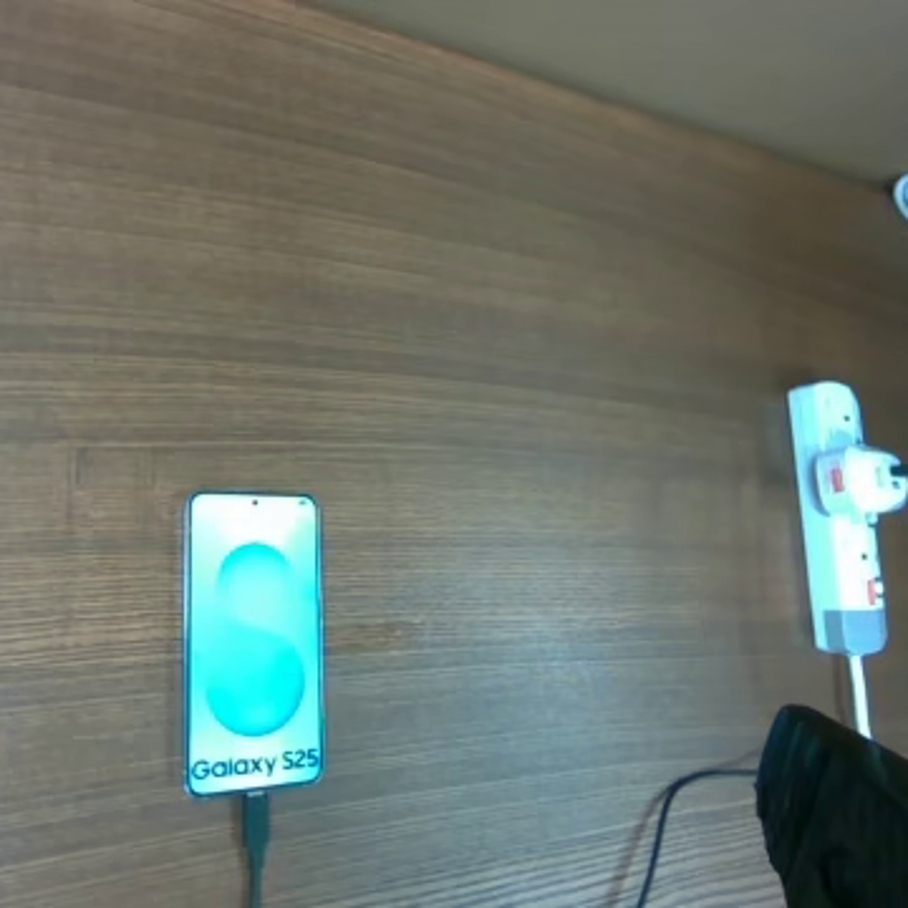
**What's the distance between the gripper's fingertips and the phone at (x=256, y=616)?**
32.4 cm

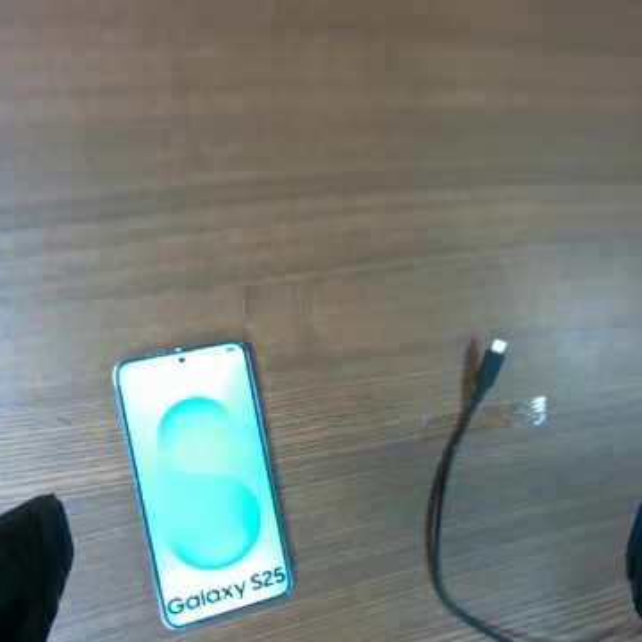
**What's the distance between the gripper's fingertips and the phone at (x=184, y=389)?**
23.0 cm

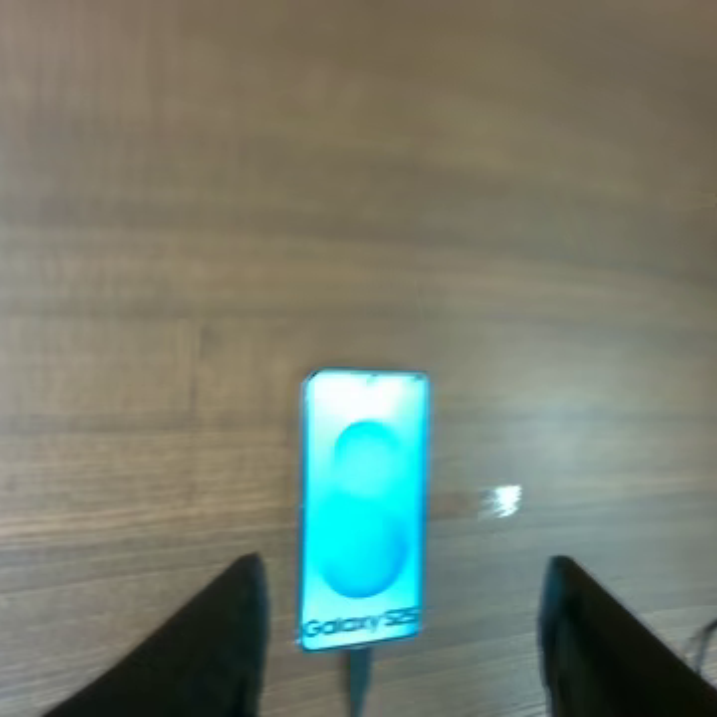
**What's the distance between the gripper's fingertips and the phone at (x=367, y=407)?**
25.3 cm

